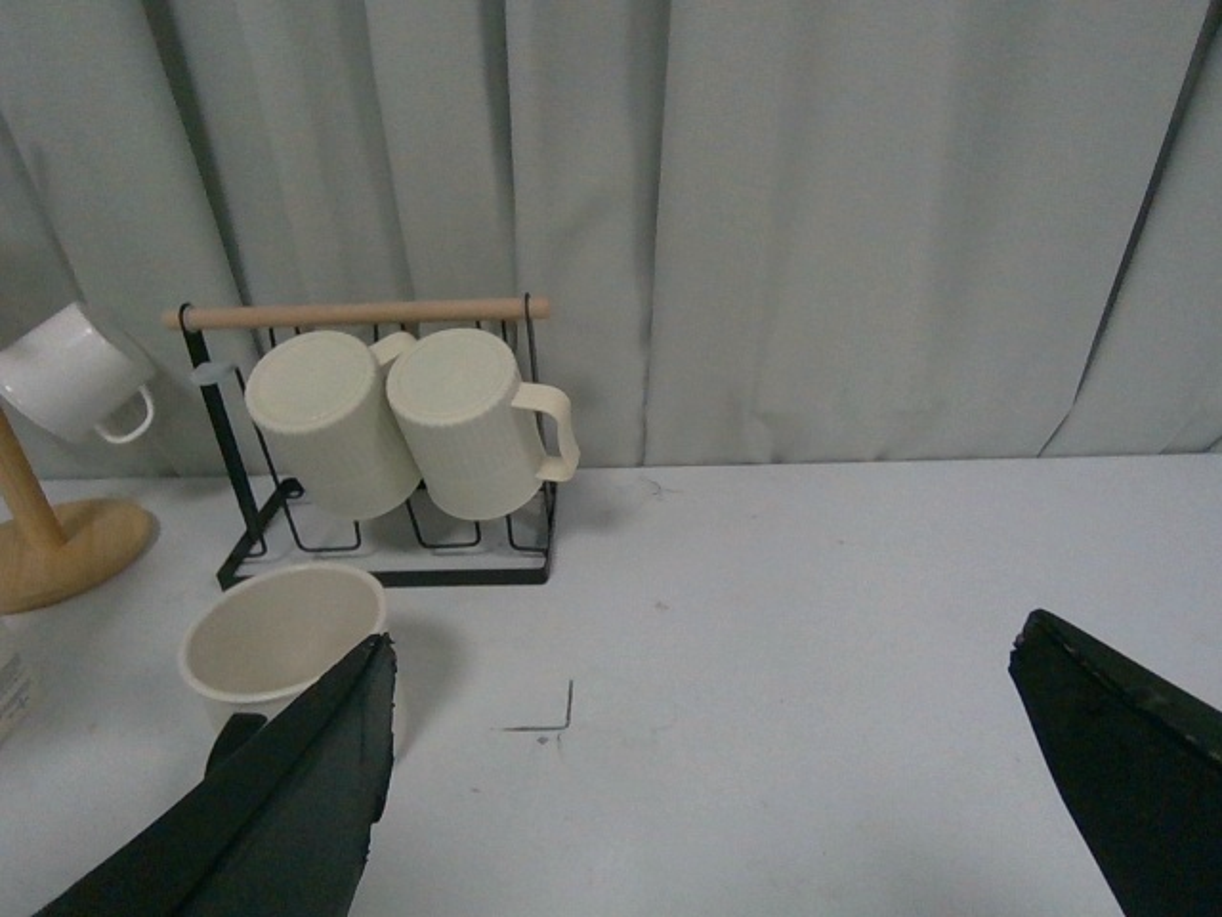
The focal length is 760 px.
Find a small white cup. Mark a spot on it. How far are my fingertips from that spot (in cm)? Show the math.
Where the fingertips would meet: pixel (671, 638), depth ≈ 10.0 cm
Small white cup: pixel (316, 392), depth ≈ 41.9 cm
Forward = object depth − fingertip depth = 41.9 − 10.0 = 31.9 cm
Right of the fingertips ≈ -17.1 cm
Down from the fingertips ≈ -6.4 cm
Total distance = √(forward² + right² + down²) = √(31.9² + (-17.1)² + (-6.4)²) = 36.8 cm
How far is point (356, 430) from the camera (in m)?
0.421
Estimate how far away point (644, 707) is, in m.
0.429
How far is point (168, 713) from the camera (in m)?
0.429
